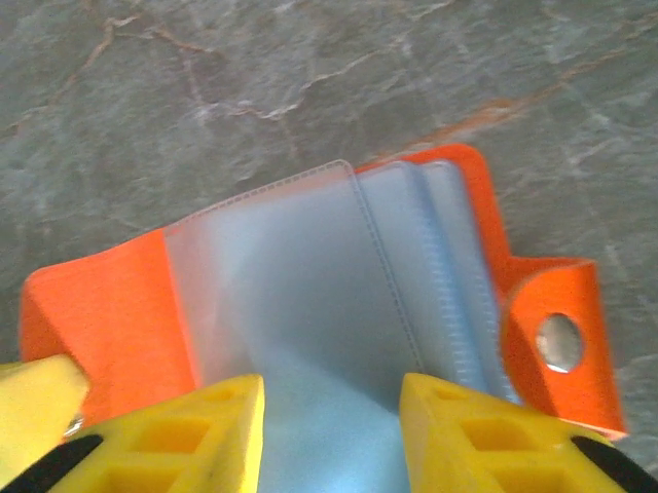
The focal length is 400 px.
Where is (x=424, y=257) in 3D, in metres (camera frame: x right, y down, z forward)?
(0.021, 0.003, 0.091)

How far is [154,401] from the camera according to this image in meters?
0.119

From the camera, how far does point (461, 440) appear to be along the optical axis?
6.3 cm

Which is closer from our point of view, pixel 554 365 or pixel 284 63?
pixel 554 365

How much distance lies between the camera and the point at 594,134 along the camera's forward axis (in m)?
0.089

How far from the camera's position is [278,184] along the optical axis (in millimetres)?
114

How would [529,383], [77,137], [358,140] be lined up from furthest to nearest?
1. [77,137]
2. [358,140]
3. [529,383]

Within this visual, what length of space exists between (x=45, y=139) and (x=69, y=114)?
1.4 cm

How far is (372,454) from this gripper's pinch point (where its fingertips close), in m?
0.017

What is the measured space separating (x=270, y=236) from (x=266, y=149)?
1.14 inches

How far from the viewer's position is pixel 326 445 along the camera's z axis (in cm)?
9.8

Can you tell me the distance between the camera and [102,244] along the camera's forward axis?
0.439 ft

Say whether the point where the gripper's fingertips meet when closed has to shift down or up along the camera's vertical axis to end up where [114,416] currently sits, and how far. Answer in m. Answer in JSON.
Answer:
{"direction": "down", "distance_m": 0.019}

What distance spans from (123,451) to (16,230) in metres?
0.127

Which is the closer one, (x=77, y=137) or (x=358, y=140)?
(x=358, y=140)

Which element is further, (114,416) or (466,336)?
(114,416)

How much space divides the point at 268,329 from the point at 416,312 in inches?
1.48

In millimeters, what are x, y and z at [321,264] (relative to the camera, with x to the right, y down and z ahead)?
(-3, 5, 98)

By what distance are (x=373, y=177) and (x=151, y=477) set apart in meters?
0.072

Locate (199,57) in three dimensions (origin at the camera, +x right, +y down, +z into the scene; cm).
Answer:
(-4.2, -5.9, 12.6)

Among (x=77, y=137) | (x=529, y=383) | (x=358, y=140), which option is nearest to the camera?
(x=529, y=383)

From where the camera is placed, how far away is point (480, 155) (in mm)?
97

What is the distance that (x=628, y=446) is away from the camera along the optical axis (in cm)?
8.4

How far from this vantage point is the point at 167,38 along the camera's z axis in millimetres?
130

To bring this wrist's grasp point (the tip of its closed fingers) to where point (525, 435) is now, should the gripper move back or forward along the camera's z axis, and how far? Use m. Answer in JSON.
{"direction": "back", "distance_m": 0.027}

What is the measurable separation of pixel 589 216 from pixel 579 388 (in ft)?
0.123

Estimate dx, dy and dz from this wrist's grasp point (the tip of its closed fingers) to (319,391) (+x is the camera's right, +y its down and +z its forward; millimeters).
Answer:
(-4, 1, 5)
